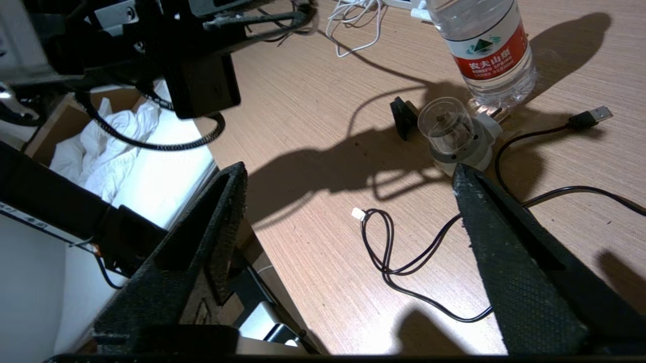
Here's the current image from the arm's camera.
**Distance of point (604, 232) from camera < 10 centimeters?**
No.

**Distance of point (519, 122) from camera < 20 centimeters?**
No.

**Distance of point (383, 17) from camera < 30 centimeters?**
No.

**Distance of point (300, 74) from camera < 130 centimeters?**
Yes.

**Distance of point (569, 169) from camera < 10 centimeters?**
No.

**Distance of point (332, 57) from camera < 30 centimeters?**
No.

